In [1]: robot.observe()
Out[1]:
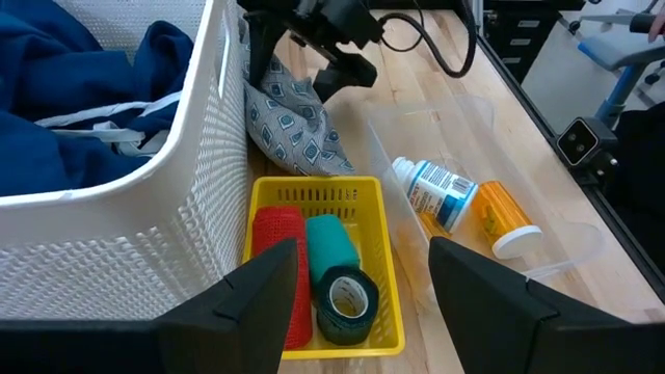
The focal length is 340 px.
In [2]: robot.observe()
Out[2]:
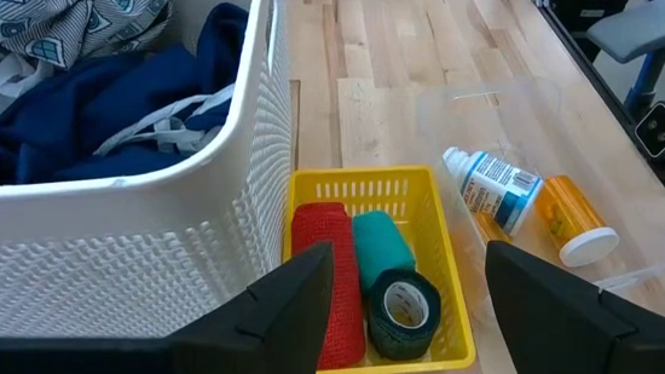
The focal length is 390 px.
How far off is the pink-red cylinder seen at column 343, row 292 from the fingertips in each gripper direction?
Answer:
left: 0.032 m; down: 0.098 m; forward: 0.124 m
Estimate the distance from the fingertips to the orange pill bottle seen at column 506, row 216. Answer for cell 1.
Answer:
0.265 m
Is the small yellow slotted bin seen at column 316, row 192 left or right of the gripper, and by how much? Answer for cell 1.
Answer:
left: 0.029 m
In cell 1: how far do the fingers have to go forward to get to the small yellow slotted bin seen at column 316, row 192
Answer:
0.204 m
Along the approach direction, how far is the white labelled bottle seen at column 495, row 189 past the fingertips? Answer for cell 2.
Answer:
0.210 m
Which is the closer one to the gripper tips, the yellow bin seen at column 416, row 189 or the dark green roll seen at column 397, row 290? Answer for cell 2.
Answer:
the dark green roll
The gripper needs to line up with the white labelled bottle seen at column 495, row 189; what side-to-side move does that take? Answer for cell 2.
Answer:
right: 0.087 m
